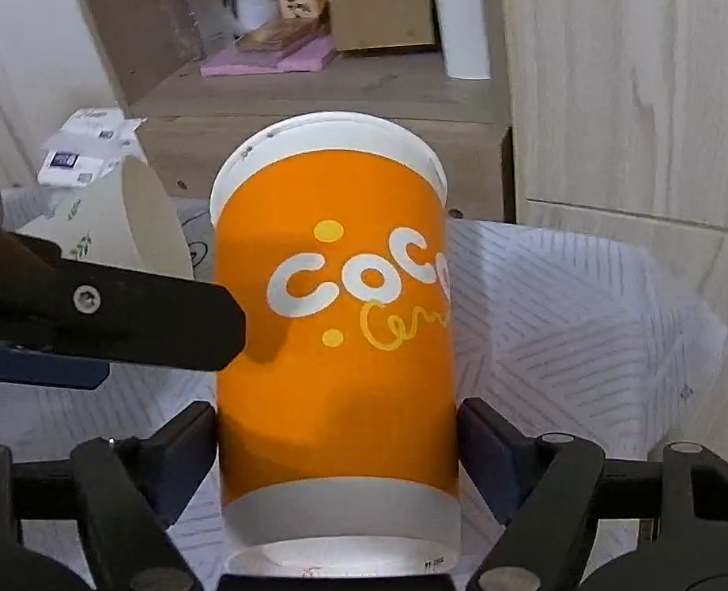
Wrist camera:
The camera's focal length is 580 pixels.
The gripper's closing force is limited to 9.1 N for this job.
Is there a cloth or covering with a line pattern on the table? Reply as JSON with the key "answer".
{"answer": "yes"}

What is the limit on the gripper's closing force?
The closing force is limited to 9.1 N.

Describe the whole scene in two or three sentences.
A black gripper has its jaws on either side of an upright orange and white cup with white and yellow lettering. Behind it are a table covered with a pale, line-patterned cloth, a white cup with green leaf prints lying on its side, and a white packet. Further back is a wooden shelf holding a few items, including a brown box and something pink.

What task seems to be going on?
Gripping a paper cup

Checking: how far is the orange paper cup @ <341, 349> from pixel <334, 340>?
That's roughly 0.3 centimeters.

